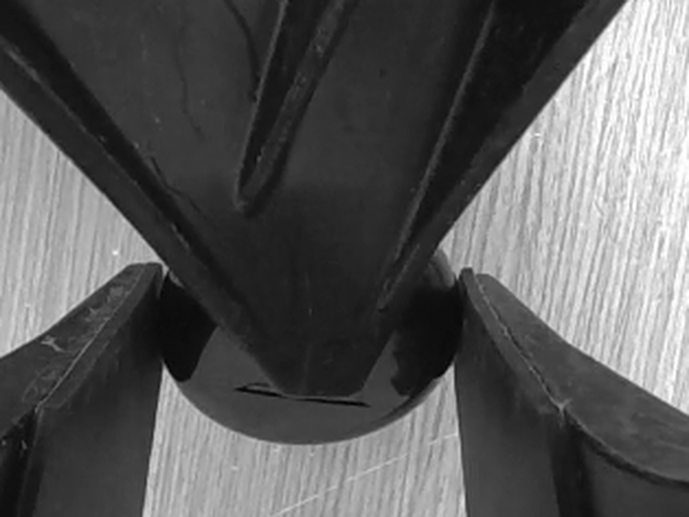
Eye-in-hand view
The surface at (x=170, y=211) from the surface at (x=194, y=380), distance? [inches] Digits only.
2.1

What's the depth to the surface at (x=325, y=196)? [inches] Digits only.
3.8

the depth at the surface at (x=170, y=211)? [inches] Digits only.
3.5

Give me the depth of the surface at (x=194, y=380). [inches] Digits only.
5.4

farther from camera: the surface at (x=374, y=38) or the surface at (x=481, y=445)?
surface at (x=481, y=445)

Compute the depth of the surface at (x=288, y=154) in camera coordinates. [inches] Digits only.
3.6

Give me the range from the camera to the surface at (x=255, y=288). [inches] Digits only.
4.0

